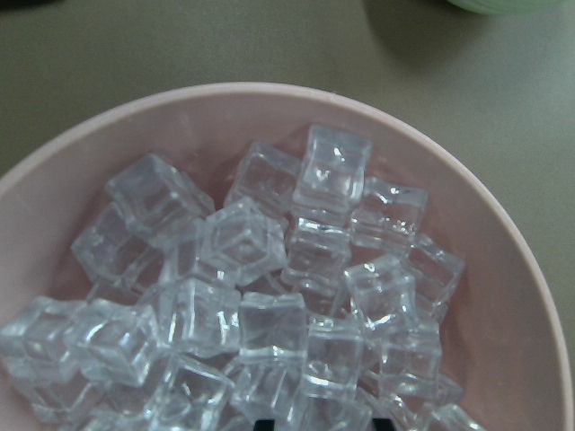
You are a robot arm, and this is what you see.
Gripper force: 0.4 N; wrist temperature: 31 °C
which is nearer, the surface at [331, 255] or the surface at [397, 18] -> The surface at [331, 255]
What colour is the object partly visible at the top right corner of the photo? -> Pale green
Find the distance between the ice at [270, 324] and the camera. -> 15.0 centimeters
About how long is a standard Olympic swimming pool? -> 50 metres
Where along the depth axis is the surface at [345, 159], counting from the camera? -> 14.9 centimeters
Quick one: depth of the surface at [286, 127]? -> 14.1 centimeters
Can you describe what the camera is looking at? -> The camera looks down into a round bowl holding a pile of clear cubes that look like ice. The bowl sits on a plain, dull-coloured surface. Part of another object shows at the upper right edge, and small dark tips poke in at the bottom.
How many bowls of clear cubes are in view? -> There is one bowl of clear cubes in view.
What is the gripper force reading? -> The gripper force reading is 0.4 N.
